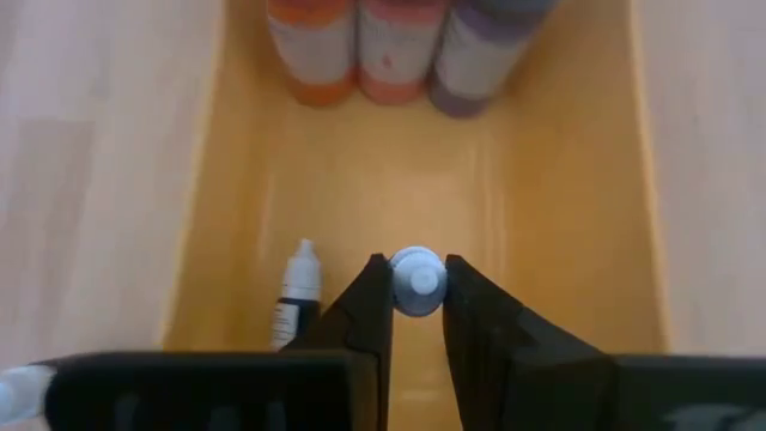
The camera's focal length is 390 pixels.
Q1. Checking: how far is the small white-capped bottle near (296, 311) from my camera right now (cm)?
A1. 15.6cm

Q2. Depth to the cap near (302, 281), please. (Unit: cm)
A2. 16.0cm

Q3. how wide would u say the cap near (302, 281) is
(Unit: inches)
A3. 0.5in

